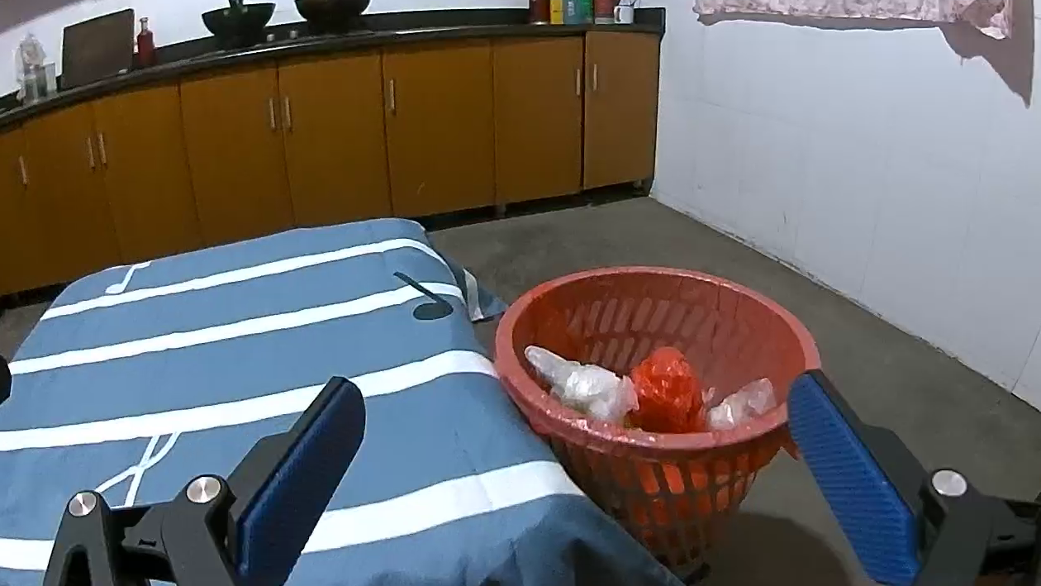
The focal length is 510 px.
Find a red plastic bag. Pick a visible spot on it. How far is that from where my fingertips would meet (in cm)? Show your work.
Where the fingertips would meet: pixel (582, 374), depth ≈ 12.9 cm
Red plastic bag: pixel (667, 387), depth ≈ 36.6 cm
Ahead = object depth − fingertip depth = 36.6 − 12.9 = 23.7 cm
Right of the fingertips ≈ 6.6 cm
Down from the fingertips ≈ 7.8 cm
Total distance = √(ahead² + right² + down²) = √(23.7² + 6.6² + 7.8²) = 25.8 cm
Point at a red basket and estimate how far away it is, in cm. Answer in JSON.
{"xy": [672, 488], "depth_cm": 33.6}
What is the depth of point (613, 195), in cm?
235.2
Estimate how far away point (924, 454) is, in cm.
82.4
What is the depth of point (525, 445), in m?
0.30
